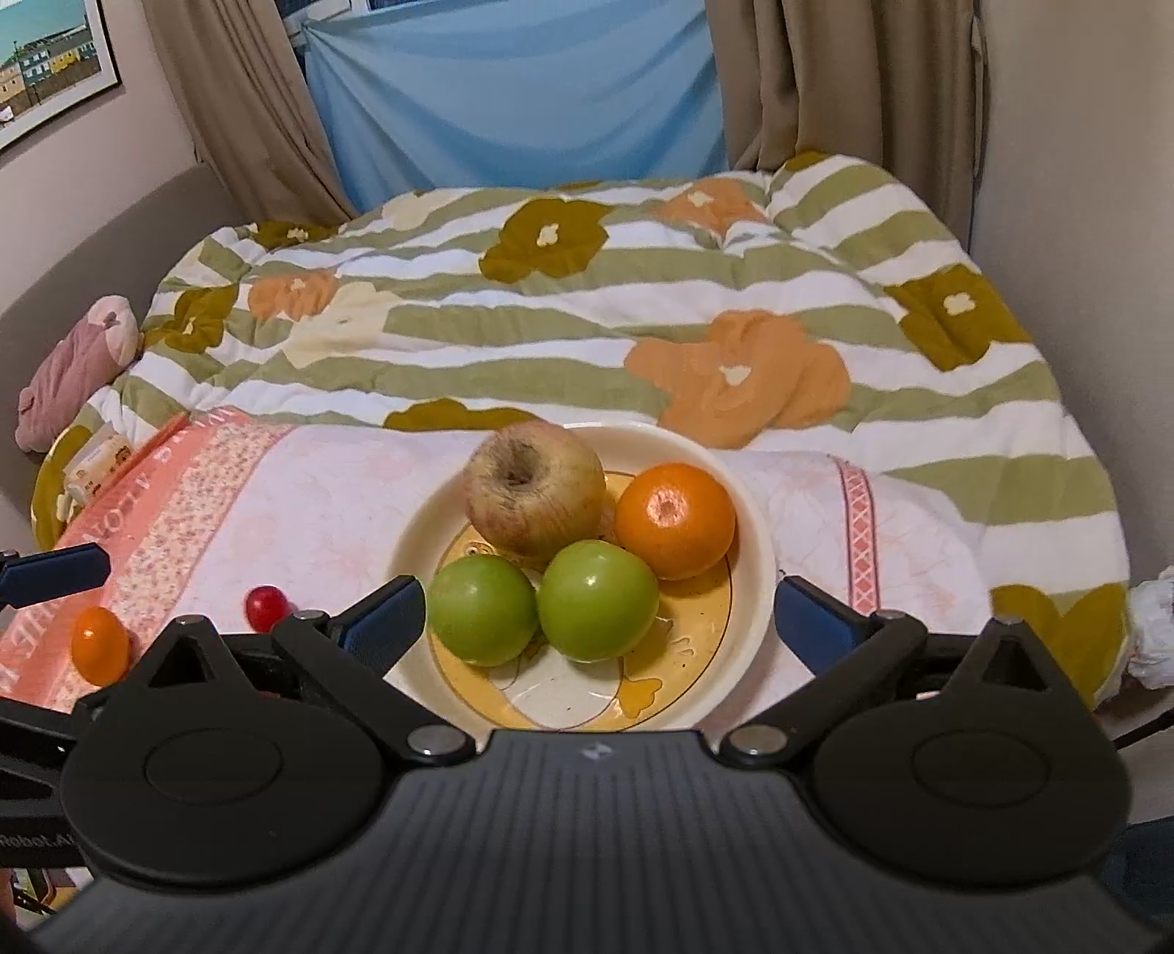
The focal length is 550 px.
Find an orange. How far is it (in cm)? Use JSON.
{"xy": [674, 514], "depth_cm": 25.1}
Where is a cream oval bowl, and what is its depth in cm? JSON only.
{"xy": [532, 690], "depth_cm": 24.4}
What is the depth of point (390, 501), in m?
0.353
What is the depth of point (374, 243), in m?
1.166
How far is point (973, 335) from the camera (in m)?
0.593
